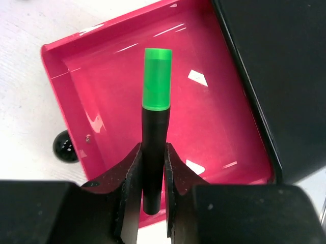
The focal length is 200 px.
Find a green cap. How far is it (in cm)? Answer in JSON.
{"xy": [156, 78], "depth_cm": 10.1}
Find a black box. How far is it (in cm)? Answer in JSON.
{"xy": [280, 76], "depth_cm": 15.0}
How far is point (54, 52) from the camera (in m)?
0.167
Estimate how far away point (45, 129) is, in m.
0.277
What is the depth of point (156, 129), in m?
0.114
